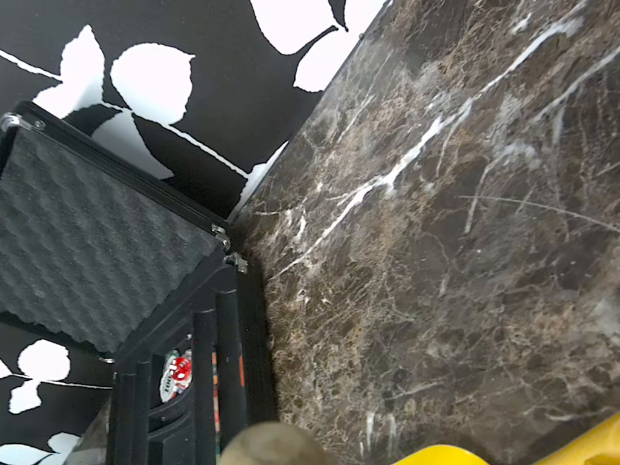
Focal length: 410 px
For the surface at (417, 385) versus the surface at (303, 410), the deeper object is the surface at (303, 410).
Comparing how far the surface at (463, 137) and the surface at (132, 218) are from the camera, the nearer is the surface at (463, 137).
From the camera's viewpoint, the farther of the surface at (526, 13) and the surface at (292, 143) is the surface at (292, 143).
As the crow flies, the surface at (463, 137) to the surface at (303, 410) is 22.0 cm.
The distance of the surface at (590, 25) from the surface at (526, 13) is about 4.5 cm.
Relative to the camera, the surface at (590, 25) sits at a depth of 26.0 cm.
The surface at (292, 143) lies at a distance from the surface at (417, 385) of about 27.5 cm.
